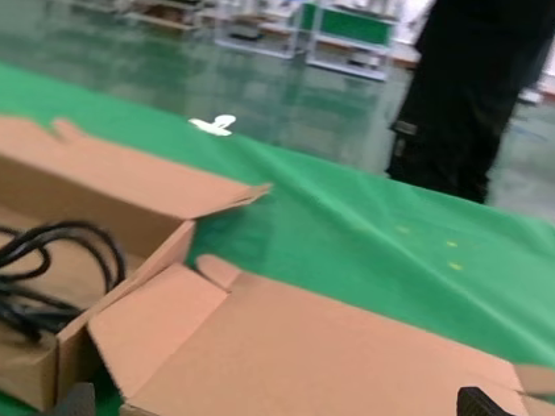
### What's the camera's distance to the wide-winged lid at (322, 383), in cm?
33.9 centimeters.

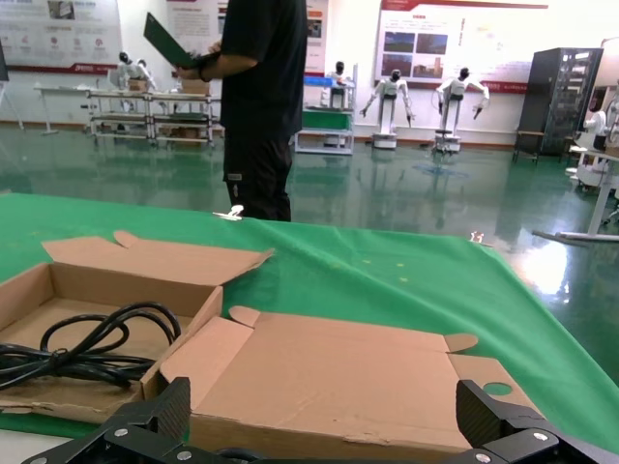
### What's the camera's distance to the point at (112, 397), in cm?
36.2 centimeters.

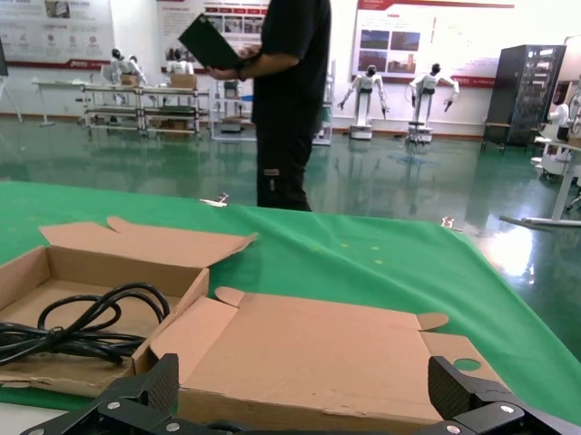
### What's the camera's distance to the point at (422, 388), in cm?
33.0 centimeters.

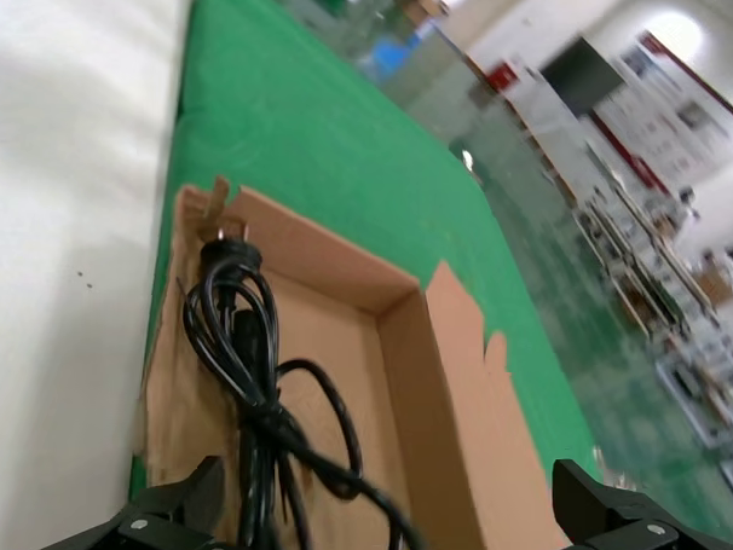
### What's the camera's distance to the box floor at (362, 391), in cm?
36.3 centimeters.

